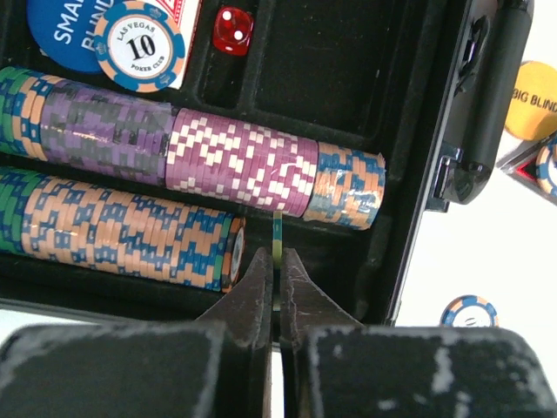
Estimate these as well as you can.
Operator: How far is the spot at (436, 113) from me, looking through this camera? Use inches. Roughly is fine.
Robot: ~7 inches.
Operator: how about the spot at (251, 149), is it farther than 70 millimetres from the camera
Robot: Yep.
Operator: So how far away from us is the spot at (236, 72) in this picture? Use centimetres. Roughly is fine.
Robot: ~20 centimetres.
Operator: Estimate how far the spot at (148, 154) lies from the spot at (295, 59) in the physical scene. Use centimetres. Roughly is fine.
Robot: ~10 centimetres.
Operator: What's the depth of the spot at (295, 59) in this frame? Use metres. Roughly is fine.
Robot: ~0.20 metres.
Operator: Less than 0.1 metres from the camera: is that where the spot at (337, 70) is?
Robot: Nope.
